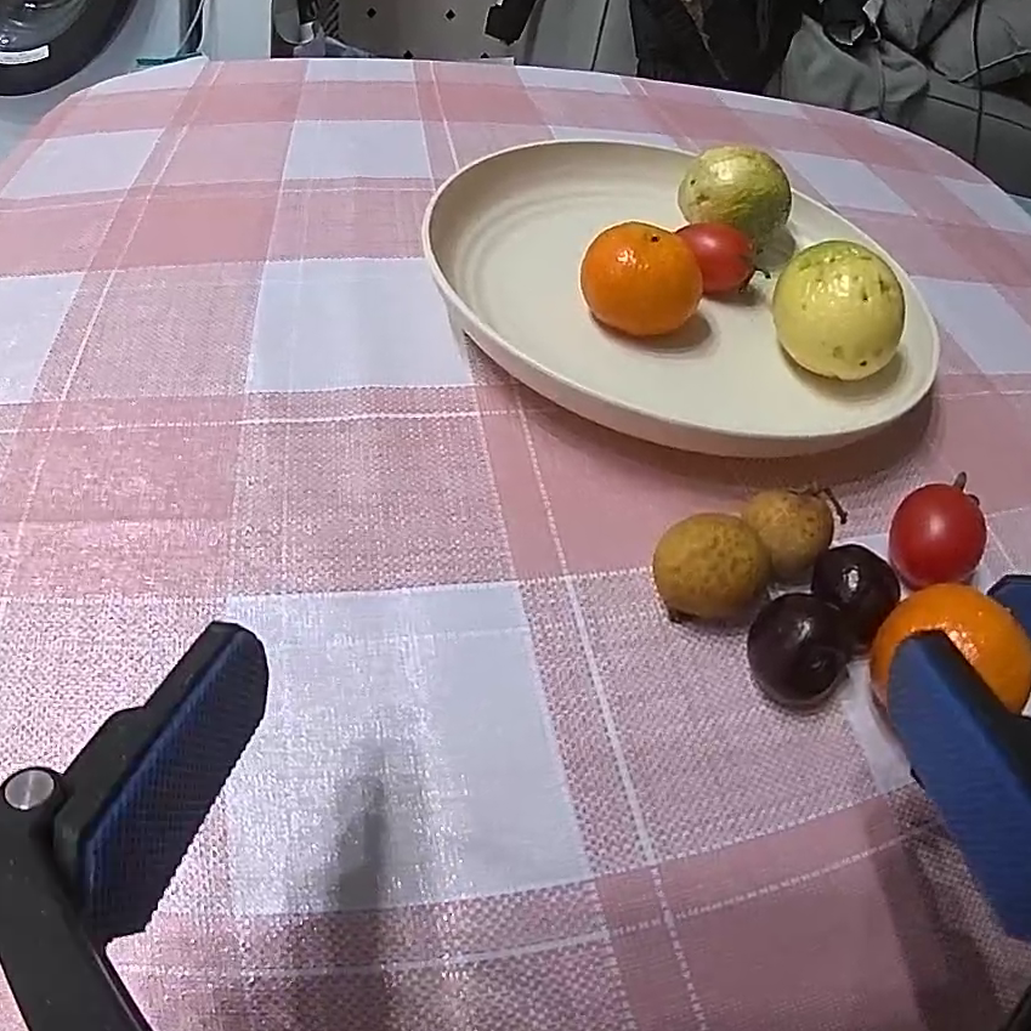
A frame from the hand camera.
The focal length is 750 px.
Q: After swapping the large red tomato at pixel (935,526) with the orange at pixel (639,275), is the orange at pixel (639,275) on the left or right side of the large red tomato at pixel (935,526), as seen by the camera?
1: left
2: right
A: 2
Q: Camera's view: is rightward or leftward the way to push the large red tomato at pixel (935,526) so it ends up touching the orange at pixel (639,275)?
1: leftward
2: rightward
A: 1
